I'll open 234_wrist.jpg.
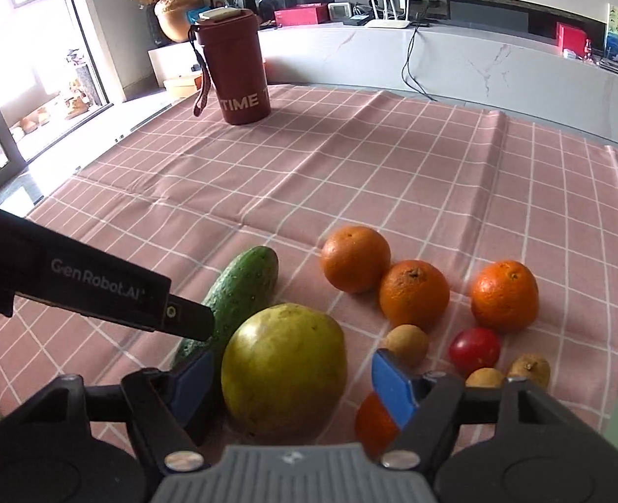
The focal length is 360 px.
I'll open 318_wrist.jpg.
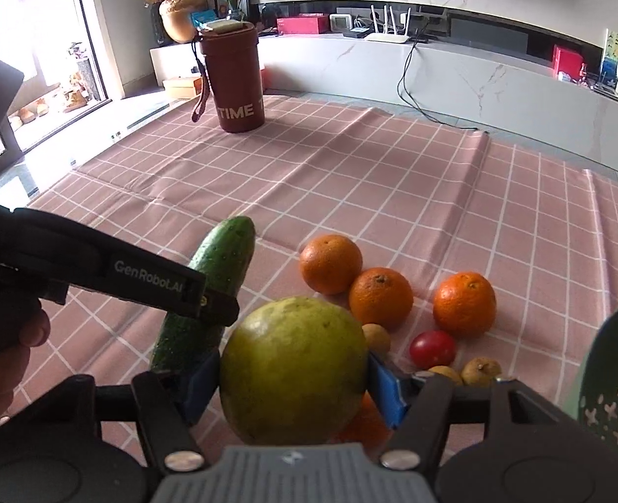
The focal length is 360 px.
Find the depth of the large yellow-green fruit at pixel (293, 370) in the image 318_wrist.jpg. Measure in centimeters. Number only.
11
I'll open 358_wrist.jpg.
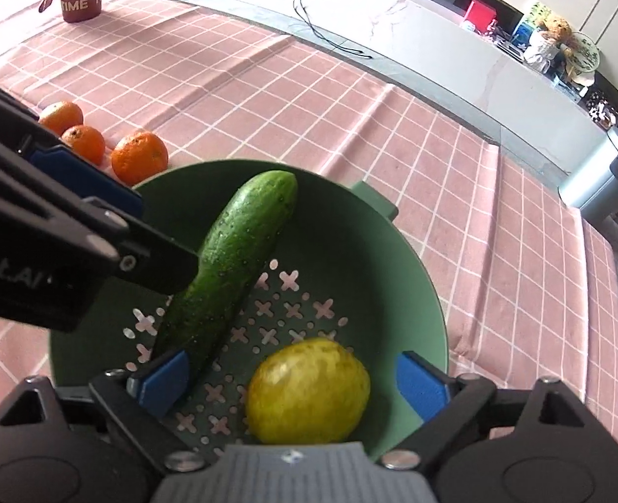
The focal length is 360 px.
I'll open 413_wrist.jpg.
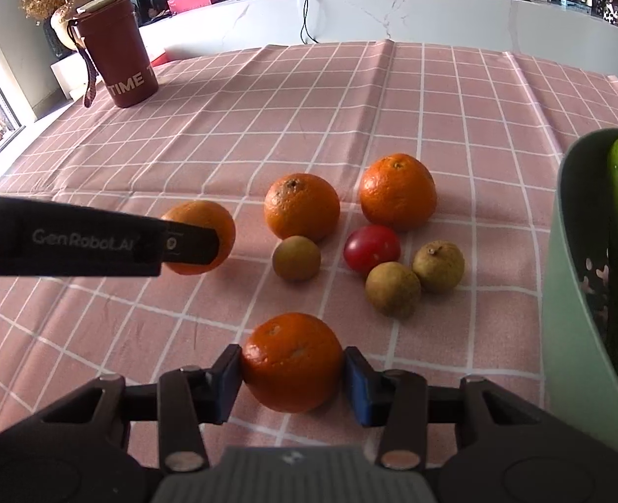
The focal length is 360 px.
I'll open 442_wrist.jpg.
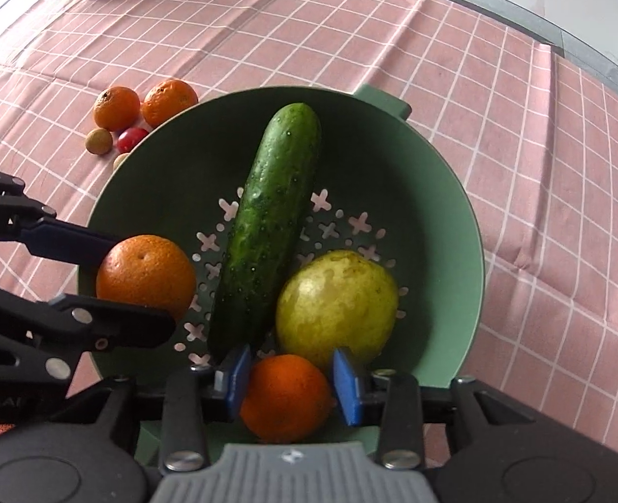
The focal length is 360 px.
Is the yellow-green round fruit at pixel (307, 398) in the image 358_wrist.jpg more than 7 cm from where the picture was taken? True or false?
true
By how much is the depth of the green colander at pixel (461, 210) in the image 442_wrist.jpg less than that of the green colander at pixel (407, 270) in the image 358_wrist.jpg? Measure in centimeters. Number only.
4
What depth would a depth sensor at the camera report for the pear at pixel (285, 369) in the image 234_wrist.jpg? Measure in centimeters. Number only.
15
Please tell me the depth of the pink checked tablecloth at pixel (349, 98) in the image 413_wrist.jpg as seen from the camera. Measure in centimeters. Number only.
33
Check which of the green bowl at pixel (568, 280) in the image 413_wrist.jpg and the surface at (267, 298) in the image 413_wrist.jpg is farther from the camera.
surface at (267, 298) in the image 413_wrist.jpg
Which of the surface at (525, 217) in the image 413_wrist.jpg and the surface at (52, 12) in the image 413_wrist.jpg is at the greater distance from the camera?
surface at (52, 12) in the image 413_wrist.jpg
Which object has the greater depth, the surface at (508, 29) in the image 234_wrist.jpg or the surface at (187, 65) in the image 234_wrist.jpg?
surface at (187, 65) in the image 234_wrist.jpg
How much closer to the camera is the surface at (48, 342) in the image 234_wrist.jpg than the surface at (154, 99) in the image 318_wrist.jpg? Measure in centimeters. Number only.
187
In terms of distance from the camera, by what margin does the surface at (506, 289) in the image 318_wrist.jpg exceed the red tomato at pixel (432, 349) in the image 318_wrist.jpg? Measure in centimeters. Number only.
5
